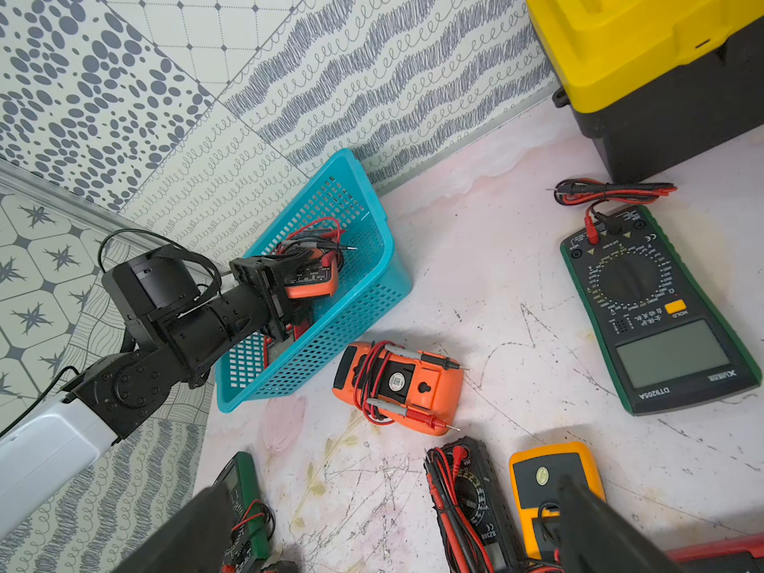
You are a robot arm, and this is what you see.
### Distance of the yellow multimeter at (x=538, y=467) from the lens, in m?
0.297 m

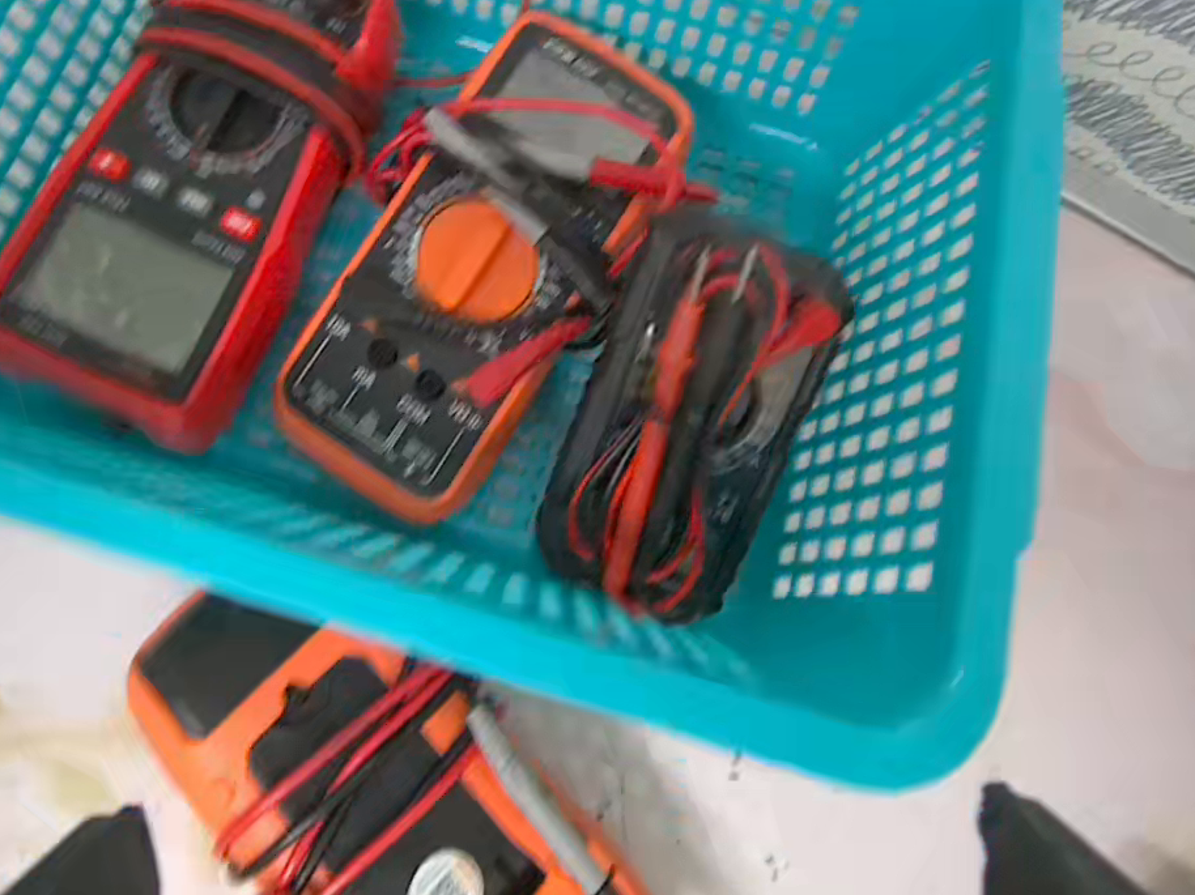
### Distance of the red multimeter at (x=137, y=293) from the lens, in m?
0.279 m

